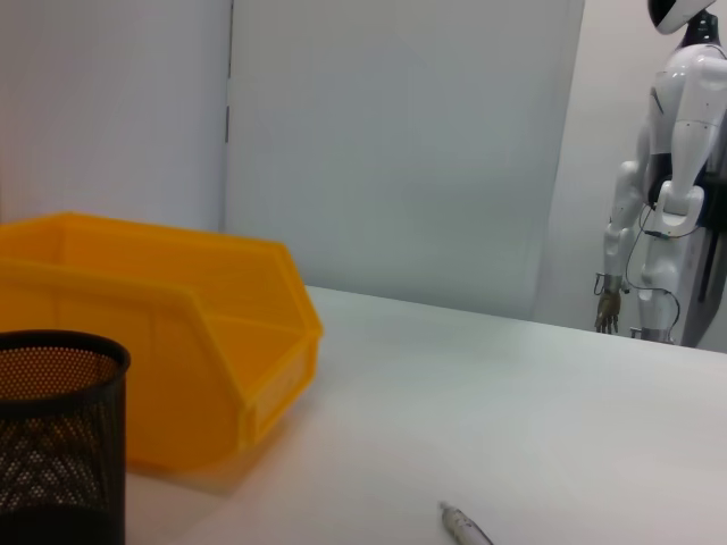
What's the z-distance of pixel column 149, row 158 from the camera? Answer in a sentence. -> Along the camera's viewing axis, pixel column 149, row 158 is 70.0 cm out.
What's the z-distance of pixel column 19, row 67 from the camera? Answer in a sentence. -> Along the camera's viewing axis, pixel column 19, row 67 is 50.1 cm out.
What's the z-distance of pixel column 632, row 117 from the camera? Answer in a sentence. -> Along the camera's viewing axis, pixel column 632, row 117 is 231.3 cm out.
What's the z-distance of pixel column 558, row 385 from the camera? Answer in a sentence. -> Along the camera's viewing axis, pixel column 558, row 385 is 60.3 cm out.
What's the z-distance of pixel column 28, row 518 from the camera? Answer in a sentence. -> Along the camera's viewing axis, pixel column 28, row 518 is 28.2 cm out.
What's the z-distance of pixel column 32, row 288 from the camera? Answer in a sentence. -> Along the camera's viewing axis, pixel column 32, row 288 is 39.9 cm out.
the depth at pixel column 678, row 70? Answer in a sentence. -> The range from the camera to pixel column 678, row 70 is 173.2 cm.
